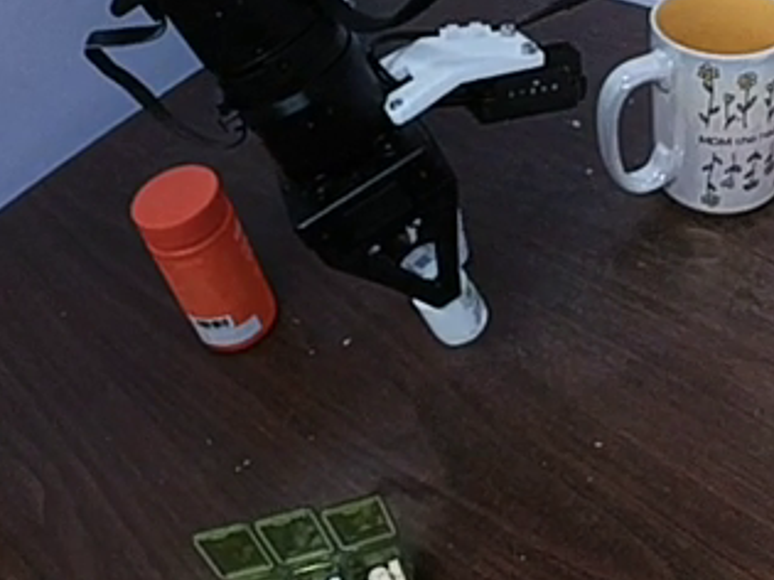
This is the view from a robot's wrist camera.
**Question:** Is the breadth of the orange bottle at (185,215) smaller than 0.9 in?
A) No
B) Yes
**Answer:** A

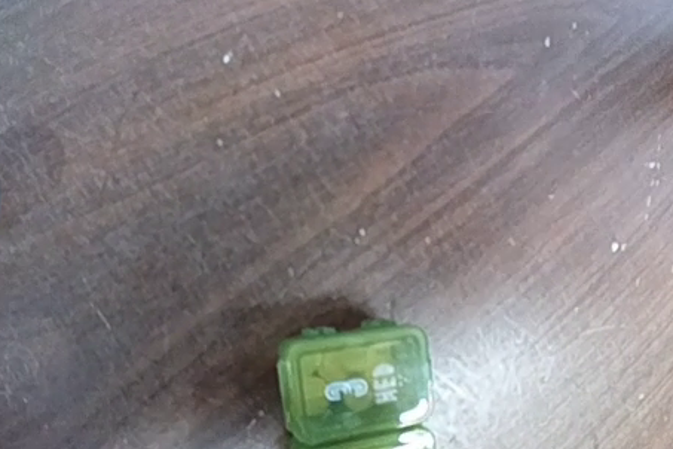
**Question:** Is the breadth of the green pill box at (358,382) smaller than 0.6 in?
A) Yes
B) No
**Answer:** B

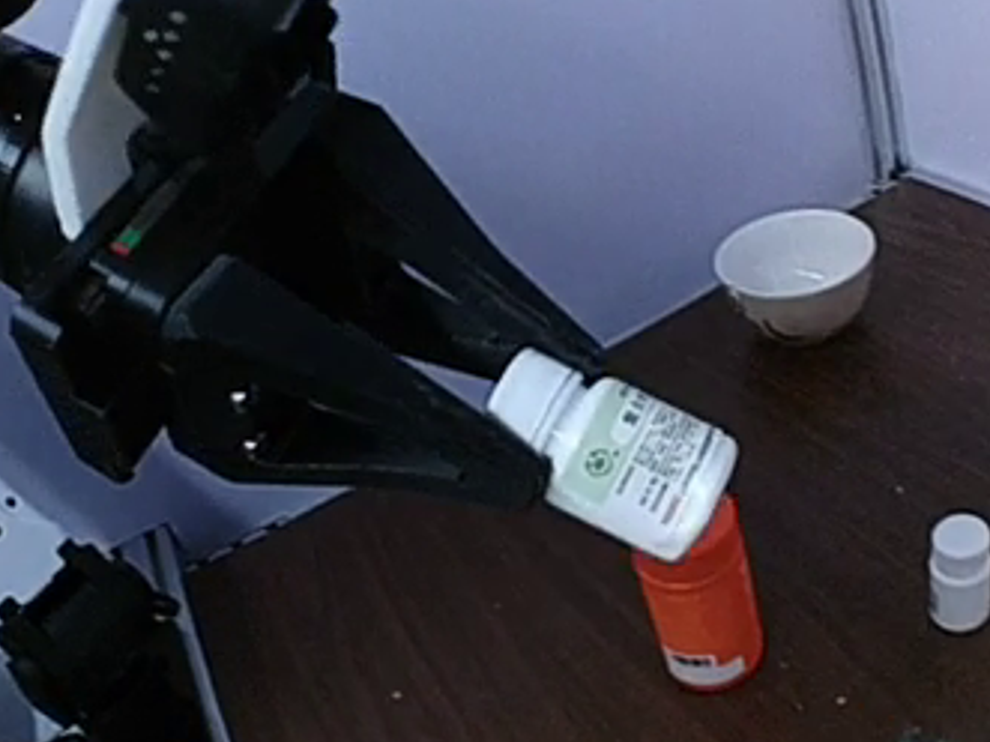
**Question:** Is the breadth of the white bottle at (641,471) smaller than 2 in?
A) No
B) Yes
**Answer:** B

